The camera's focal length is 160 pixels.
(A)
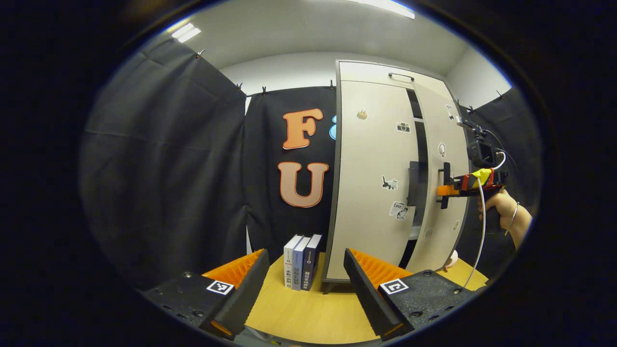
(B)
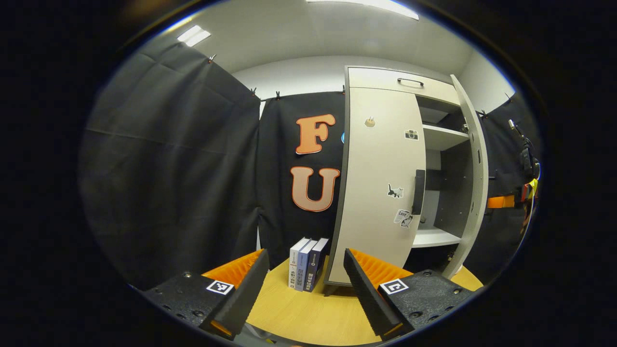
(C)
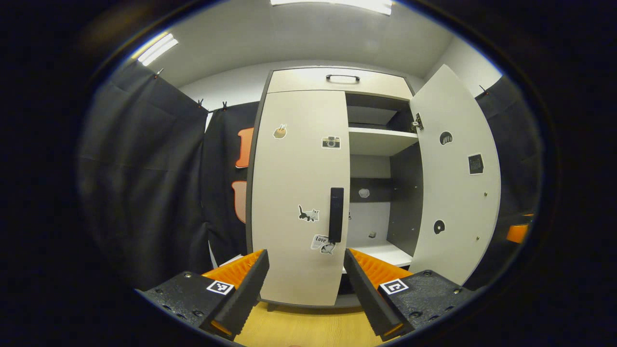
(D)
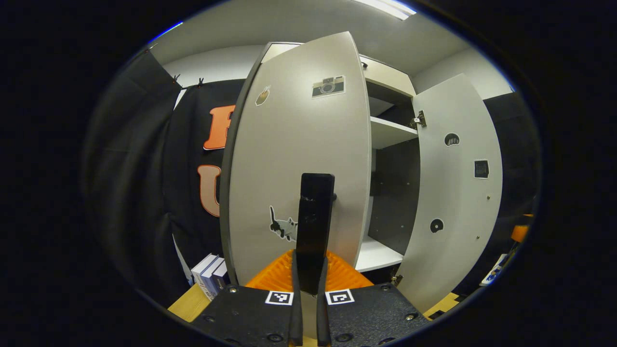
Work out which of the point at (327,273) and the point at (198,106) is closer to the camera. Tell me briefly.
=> That would be the point at (327,273).
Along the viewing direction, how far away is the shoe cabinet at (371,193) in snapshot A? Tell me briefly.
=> Somewhere near 45.8 cm.
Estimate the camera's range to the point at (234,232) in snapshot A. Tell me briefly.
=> 101.9 cm, roughly.
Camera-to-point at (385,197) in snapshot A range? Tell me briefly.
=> I'd estimate 44.5 cm.
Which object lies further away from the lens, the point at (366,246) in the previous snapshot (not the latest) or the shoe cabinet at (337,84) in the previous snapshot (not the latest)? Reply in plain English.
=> The point at (366,246) in the previous snapshot (not the latest), I'd say.
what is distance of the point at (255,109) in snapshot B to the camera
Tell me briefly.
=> I'd estimate 128.1 cm.
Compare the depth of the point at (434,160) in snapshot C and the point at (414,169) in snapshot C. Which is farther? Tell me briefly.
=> The point at (414,169) in snapshot C is further.
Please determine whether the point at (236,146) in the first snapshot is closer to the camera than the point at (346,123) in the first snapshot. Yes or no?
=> No.
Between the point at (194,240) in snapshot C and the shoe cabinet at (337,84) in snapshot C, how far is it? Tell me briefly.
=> They're about 141.7 cm apart.
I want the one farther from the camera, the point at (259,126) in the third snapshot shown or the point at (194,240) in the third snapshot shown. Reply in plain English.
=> The point at (194,240) in the third snapshot shown, I'd say.
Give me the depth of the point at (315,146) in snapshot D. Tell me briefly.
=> Around 12.1 cm.
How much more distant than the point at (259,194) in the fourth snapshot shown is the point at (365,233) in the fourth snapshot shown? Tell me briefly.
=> Looks like 20.2 cm.
